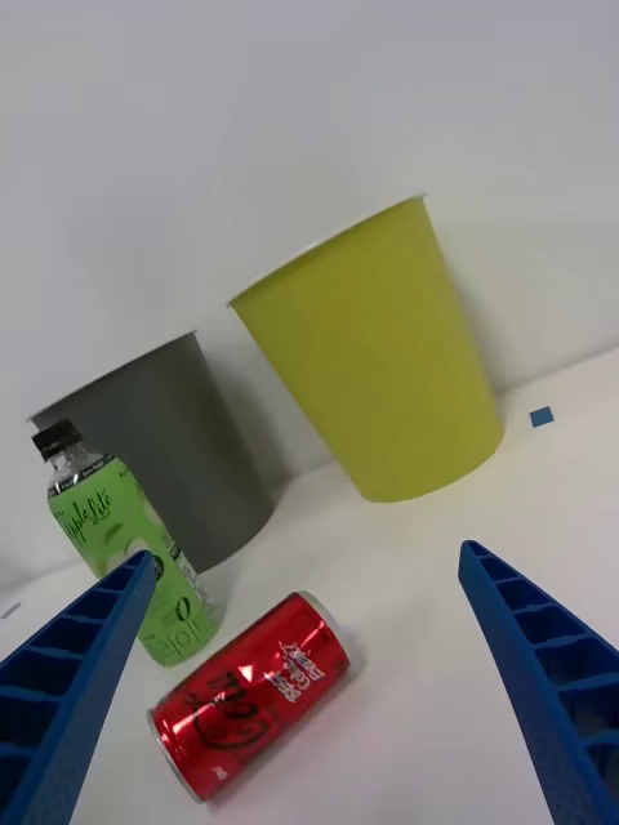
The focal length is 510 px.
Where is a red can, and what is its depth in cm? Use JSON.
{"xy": [225, 714], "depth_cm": 25.2}
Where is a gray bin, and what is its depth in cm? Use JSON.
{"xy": [168, 417], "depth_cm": 50.0}
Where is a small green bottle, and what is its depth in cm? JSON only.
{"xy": [102, 508], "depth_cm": 36.4}
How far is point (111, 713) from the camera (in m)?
0.373
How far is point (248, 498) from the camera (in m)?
0.561
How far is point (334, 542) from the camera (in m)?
0.447
